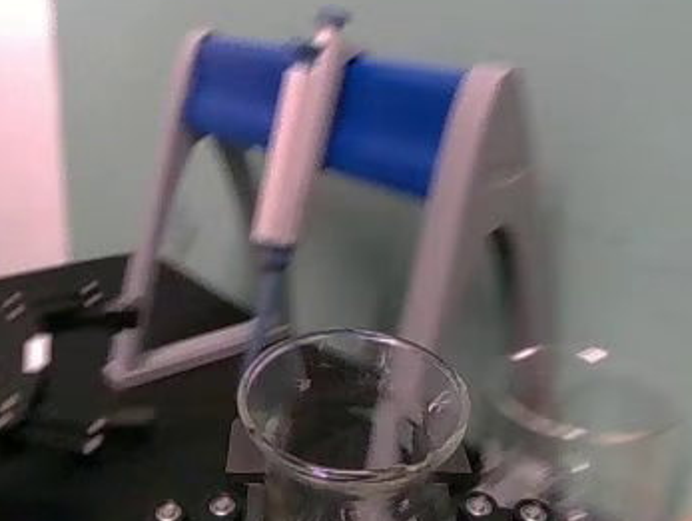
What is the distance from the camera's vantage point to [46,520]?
462 millimetres

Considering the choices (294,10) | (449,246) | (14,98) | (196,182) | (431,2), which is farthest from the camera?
(14,98)

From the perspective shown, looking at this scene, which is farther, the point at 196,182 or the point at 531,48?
the point at 196,182

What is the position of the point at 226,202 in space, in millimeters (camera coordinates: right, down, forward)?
(-118, -57, 767)

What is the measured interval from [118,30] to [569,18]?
598 millimetres

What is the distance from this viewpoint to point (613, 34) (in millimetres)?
418

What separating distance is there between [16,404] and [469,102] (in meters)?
0.26

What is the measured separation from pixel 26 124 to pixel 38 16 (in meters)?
0.15

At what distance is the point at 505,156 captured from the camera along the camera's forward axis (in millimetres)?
388

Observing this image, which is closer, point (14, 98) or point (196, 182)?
point (196, 182)

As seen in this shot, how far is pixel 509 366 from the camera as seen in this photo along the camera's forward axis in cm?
43.5

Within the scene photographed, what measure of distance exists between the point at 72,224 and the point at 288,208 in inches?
29.48

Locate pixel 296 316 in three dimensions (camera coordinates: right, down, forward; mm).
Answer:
(-45, 49, 708)

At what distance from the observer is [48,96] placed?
41.38 inches

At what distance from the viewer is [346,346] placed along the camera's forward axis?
0.18 metres

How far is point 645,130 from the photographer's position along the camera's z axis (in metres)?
0.42

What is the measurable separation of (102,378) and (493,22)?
401 millimetres

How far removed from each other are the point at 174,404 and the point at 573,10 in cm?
38.8

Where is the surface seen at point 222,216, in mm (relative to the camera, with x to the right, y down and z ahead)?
(-123, -44, 776)

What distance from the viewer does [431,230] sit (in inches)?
15.28

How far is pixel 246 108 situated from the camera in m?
0.52

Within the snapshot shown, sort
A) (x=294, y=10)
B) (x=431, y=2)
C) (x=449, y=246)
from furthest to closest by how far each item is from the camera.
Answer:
(x=294, y=10)
(x=431, y=2)
(x=449, y=246)

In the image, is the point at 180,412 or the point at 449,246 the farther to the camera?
the point at 180,412
